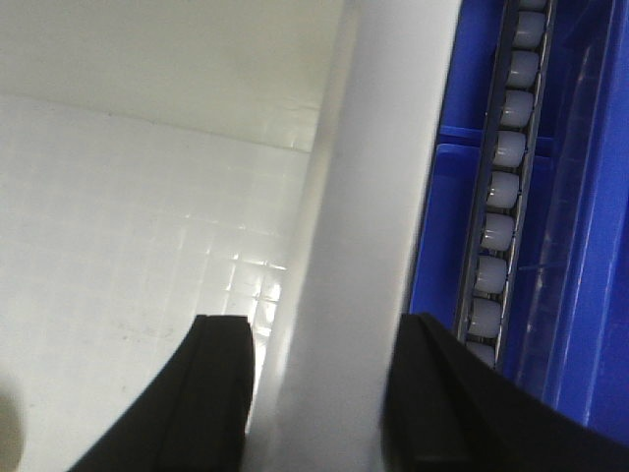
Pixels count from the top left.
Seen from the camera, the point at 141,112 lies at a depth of 289 millimetres.
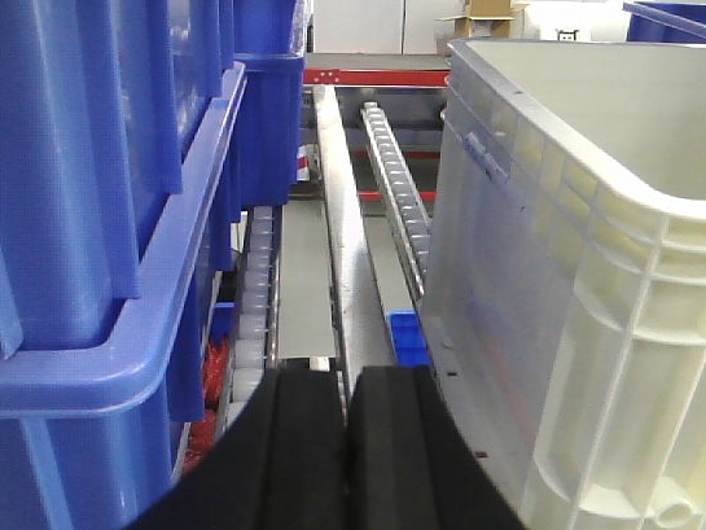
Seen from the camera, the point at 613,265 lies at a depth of 234 millimetres.
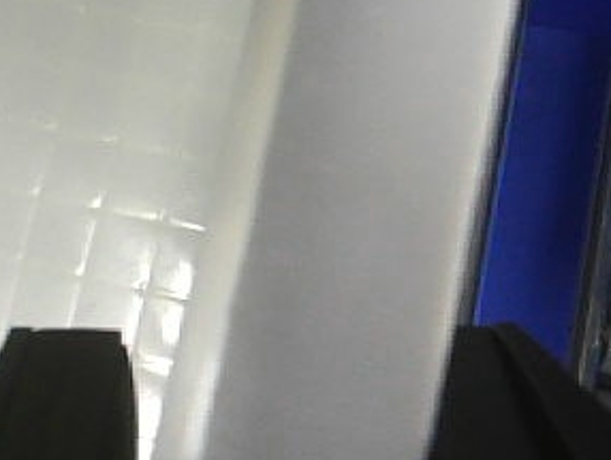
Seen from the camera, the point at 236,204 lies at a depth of 96 millimetres.
